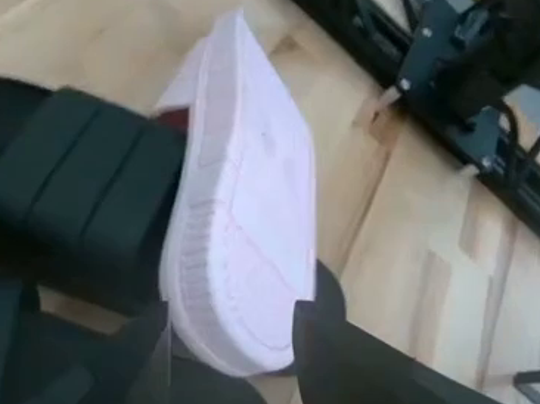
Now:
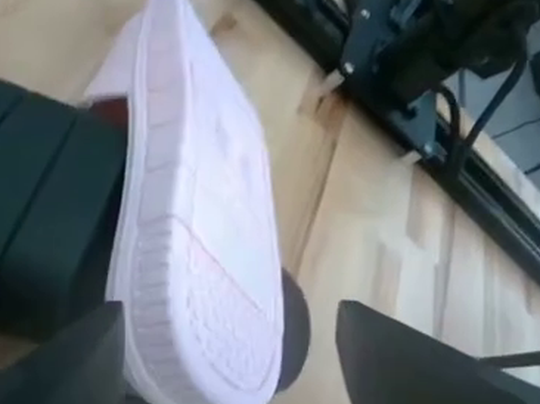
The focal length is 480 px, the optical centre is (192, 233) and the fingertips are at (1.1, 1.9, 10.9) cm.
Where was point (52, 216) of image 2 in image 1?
[122, 202]
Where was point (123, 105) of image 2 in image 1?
[185, 114]
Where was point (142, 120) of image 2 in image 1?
[199, 126]
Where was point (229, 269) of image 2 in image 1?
[264, 247]
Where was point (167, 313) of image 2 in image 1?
[207, 273]
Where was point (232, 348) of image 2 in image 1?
[263, 312]
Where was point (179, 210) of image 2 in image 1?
[221, 196]
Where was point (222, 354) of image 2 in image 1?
[252, 312]
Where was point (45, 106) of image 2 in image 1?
[119, 117]
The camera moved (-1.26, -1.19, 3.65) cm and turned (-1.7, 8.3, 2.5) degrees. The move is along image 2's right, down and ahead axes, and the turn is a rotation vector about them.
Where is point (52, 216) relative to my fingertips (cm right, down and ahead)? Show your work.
Match in image 1: (122, 202)
Lens distortion: small
Without the rotation = (122, 202) rotated by (1.7, -8.3, -2.5) degrees = (47, 191)
Shift in y = 191 − 216 = -25 px
Pixels from centre = 191 − 233 = -42 px
Depth = (focal length × move down − pixels from centre × move ahead) / shift = (480 × (-1.19) − (-42) × 3.65) / (-25) = (-571.2 − (-153.3)) / (-25) = -417.9 / (-25) = 16.7 cm
Right of the camera = (x − centre x) × depth / focal length = (52 − 192) × 16.7 / 480 = -4.9 cm
Down from the camera = (y − centre y) × depth / focal length = (216 − 233) × 16.7 / 480 = -0.6 cm
Offset = (right, down, depth) − fingertips = (-4.9, -0.6, 16.7) − (1.1, 1.9, 10.9) = (-6.0, -2.5, 5.8) cm
Between the fingers? no
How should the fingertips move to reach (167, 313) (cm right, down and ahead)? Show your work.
Match in image 1: (207, 273)
Lens distortion: small
Without the rotation = (207, 273) rotated by (1.7, -8.3, -2.5) degrees = (139, 260)
Shift in y = 260 − 313 = -53 px
Pixels from centre = 260 − 233 = 27 px
Depth = (focal length × move down − pixels from centre × move ahead) / shift = (480 × (-1.19) − 27 × 3.65) / (-53) = (-571.2 − 98.55) / (-53) = -669.75 / (-53) = 12.6 cm
Right of the camera = (x − centre x) × depth / focal length = (167 − 192) × 12.6 / 480 = -0.7 cm
Down from the camera = (y − centre y) × depth / focal length = (313 − 233) × 12.6 / 480 = 2.1 cm
Offset = (right, down, depth) − fingertips = (-0.7, 2.1, 12.6) − (1.1, 1.9, 10.9) = (-1.8, 0.2, 1.7) cm
Between the fingers? maybe
